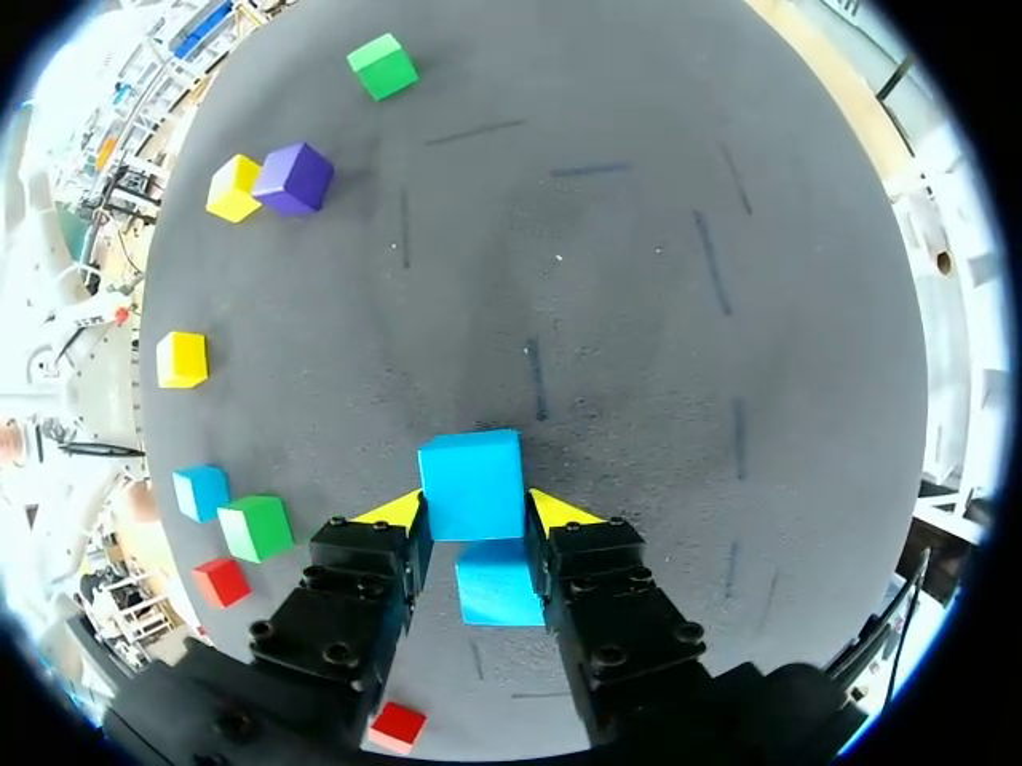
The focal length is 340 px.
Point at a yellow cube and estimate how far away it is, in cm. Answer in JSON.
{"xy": [229, 200], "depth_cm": 14.1}
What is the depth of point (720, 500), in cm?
11.1
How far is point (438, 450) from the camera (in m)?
0.10
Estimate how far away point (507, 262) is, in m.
0.13
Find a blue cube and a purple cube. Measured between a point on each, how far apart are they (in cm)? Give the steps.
Blue cube: at (473, 485), depth: about 9.6 cm
Purple cube: at (293, 184), depth: about 12.7 cm
Difference across the image: about 15.7 cm
Depth difference = 12.7 - 9.6 = 3.1 cm
Straight-line distance = sqrt(difference across the image^2 + depth difference^2) = sqrt(15.7^2 + 3.1^2) = 16.0 cm
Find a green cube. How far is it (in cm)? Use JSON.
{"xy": [257, 530], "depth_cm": 12.9}
